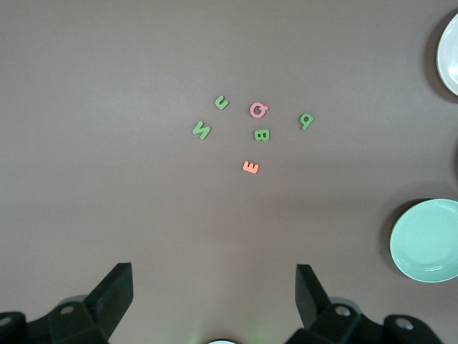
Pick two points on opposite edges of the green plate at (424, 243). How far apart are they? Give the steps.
Real span: about 18.8 cm
Edges: (424, 201), (424, 282)
Span in the image = 282 - 201 = 81 px
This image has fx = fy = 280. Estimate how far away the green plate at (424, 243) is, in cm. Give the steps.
Depth = focal length * real span / span in the image = 280 * 18.8 / 81 = 65.0 cm
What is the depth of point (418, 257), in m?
0.649
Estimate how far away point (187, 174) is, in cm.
64.5
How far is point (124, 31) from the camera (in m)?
0.598
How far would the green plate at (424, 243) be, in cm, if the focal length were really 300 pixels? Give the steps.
Depth = focal length * real span / span in the image = 300 * 18.8 / 81 = 69.6 cm
